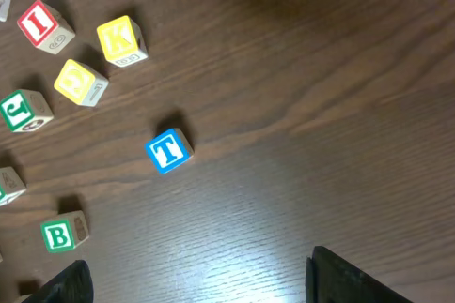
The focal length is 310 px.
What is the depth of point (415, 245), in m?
0.27
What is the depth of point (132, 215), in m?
0.31
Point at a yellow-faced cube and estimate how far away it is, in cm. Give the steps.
Position in the image: (80, 83)
Endpoints: (71, 99), (90, 68)
Size in the image = √((90 − 71)² + (99 − 68)²) = 36 px
Real size ≈ 3.2 cm
Depth = focal length × real size ÷ size in the image = 310 × 3.2 ÷ 36 = 27.6 cm
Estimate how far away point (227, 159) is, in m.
0.28
